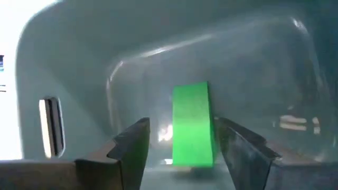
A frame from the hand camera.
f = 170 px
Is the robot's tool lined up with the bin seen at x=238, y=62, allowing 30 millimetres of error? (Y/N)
N

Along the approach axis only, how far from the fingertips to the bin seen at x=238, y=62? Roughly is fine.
about 4 centimetres

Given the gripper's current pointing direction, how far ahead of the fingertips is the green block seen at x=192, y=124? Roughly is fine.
about 2 centimetres

